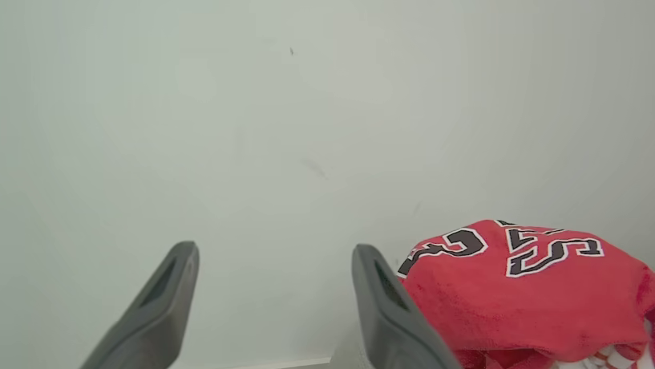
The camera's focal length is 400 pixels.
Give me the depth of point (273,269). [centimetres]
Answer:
62.2 cm
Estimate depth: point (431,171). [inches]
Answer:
24.3 in
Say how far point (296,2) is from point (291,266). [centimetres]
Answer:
37.7 cm
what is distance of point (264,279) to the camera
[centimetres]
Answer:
62.3 cm
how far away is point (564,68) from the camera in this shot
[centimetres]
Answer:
60.2 cm
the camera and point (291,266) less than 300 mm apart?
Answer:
no
